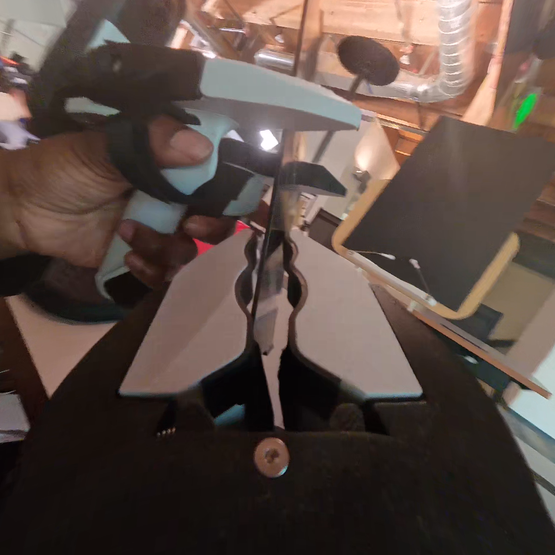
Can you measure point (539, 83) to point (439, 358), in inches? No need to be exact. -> roughly 186 in
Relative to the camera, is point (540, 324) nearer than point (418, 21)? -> no
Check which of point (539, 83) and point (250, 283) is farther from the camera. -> point (539, 83)
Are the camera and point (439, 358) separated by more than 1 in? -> yes
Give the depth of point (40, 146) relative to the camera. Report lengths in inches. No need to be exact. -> roughly 5 in
